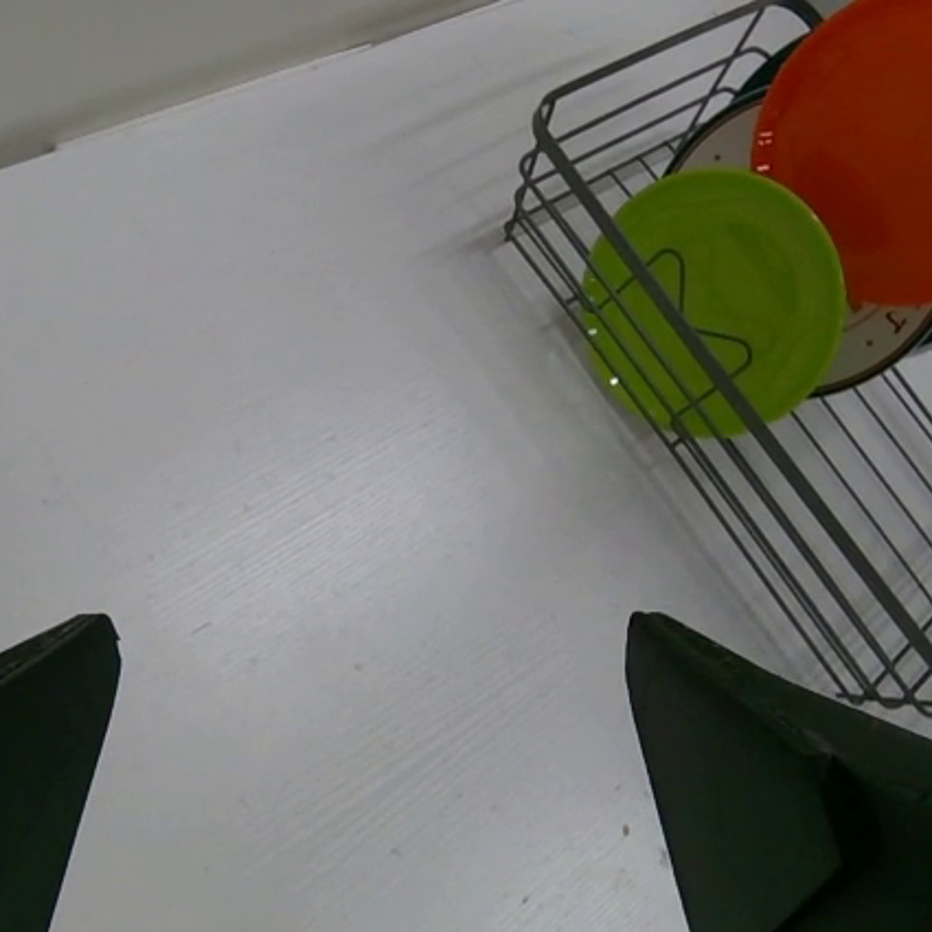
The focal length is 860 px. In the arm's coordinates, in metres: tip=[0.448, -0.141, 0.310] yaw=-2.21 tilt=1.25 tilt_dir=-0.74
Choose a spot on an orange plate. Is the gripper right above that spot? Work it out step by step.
Orange plate: at (930, 218)
Going straight down, the gripper lands at: (217, 768)
Offset right in the image ≈ 0.309 m
Offset up in the image ≈ 0.247 m
Image right, in the arm's axes = (cos(yaw), sin(yaw)) = (cos(-2.21), sin(-2.21)) = (-0.597, -0.803)
Image up, in the arm's axes = (-sin(yaw), cos(yaw)) = (0.803, -0.597)
Move = offset right × image right + offset up × image up = 0.309 × (-0.597, -0.803) + 0.247 × (0.803, -0.597) = (0.014, -0.396) m
Goal = tip + move = (0.448, -0.141) + (0.014, -0.396) = (0.462, -0.537) m
Length of the move = √(0.014² + (-0.396)²) = 0.396 m
Lined up (within 0.02 m)? 0.396 ≥ 0.02, so no
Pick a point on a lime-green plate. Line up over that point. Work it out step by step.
Lime-green plate: at (740, 253)
Going straight down, the gripper lands at: (217, 768)
Offset right in the image ≈ 0.251 m
Offset up in the image ≈ 0.261 m
Image right, in the arm's axes = (cos(yaw), sin(yaw)) = (cos(-2.21), sin(-2.21)) = (-0.597, -0.803)
Image up, in the arm's axes = (-sin(yaw), cos(yaw)) = (0.803, -0.597)
Move = offset right × image right + offset up × image up = 0.251 × (-0.597, -0.803) + 0.261 × (0.803, -0.597) = (0.060, -0.357) m
Goal = tip + move = (0.448, -0.141) + (0.060, -0.357) = (0.508, -0.498) m
Length of the move = √(0.060² + (-0.357)²) = 0.362 m
Lined up to begin with (within 0.02 m)? 0.362 ≥ 0.02, so no
